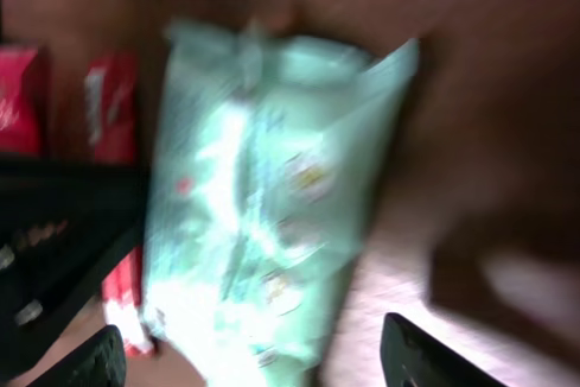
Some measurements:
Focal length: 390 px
Hit the red snack bag at (2, 73) from its left side, as seen in the image: would it move toward the picture's middle? Return JSON.
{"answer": "yes"}
After the wrist spins the camera 180 degrees about its viewing axis, where does the red snack bag at (2, 73) appear, left or right? Return JSON.
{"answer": "right"}
